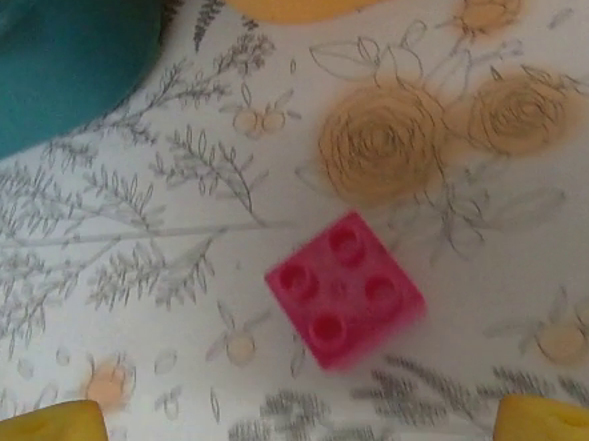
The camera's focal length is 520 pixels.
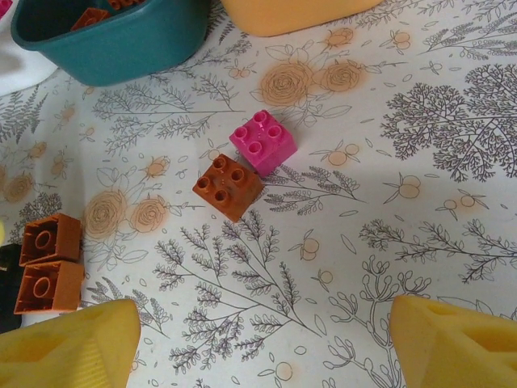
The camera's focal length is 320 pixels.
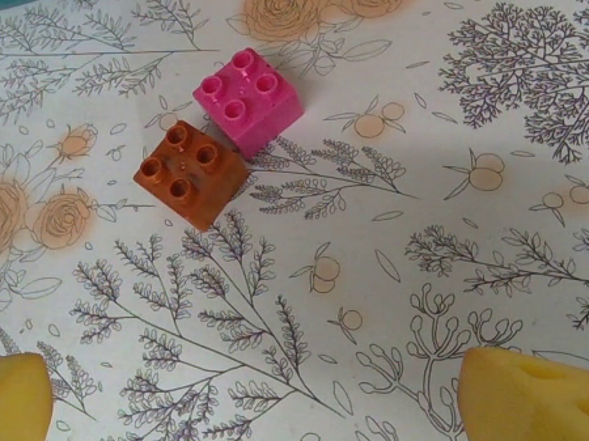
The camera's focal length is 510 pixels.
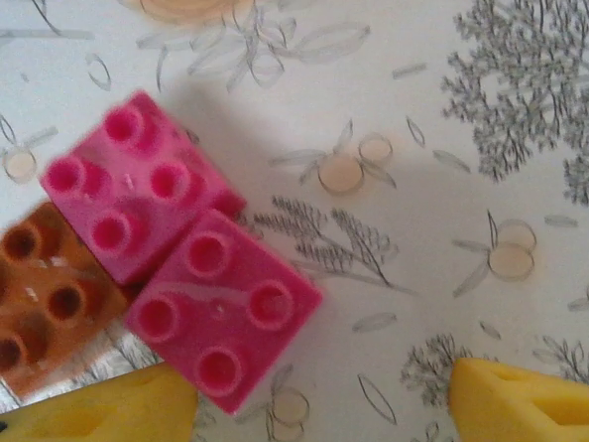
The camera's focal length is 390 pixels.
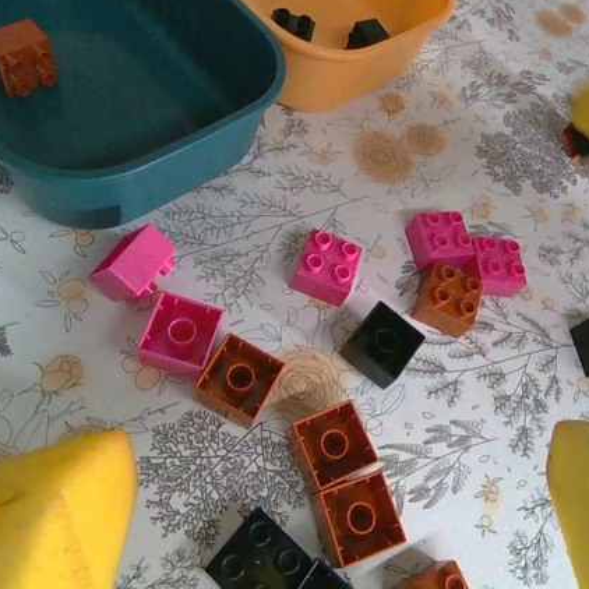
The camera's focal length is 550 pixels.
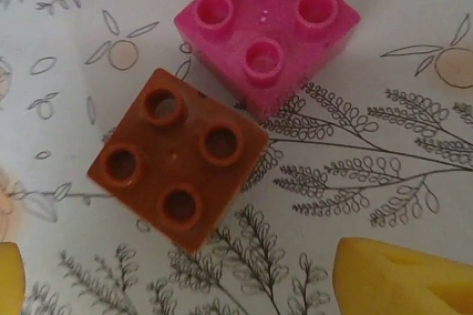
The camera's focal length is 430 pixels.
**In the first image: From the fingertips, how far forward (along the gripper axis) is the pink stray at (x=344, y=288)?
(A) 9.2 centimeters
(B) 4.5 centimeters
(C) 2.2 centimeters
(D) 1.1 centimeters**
(B) 4.5 centimeters

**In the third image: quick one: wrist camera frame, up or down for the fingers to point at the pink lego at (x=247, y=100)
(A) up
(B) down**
(A) up

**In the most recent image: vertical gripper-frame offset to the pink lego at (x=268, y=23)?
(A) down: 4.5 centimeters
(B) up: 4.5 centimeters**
(B) up: 4.5 centimeters

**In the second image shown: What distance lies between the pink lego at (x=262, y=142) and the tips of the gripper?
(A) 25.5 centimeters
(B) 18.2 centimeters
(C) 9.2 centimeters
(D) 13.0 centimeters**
(D) 13.0 centimeters

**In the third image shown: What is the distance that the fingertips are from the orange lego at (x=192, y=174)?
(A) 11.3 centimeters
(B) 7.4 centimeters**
(A) 11.3 centimeters

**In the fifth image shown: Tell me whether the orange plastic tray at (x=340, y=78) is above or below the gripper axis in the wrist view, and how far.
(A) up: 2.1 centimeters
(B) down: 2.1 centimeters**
(A) up: 2.1 centimeters

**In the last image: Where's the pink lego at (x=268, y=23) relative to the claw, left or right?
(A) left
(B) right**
(B) right

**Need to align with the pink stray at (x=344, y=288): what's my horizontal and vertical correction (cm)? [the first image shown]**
right: 1.2 centimeters and up: 0.1 centimeters

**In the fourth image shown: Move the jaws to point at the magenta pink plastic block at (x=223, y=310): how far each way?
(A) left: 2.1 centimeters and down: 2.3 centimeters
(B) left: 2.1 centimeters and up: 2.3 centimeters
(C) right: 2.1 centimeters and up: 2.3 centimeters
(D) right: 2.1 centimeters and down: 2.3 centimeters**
(B) left: 2.1 centimeters and up: 2.3 centimeters

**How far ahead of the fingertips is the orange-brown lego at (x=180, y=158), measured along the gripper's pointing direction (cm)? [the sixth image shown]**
1.3 centimeters

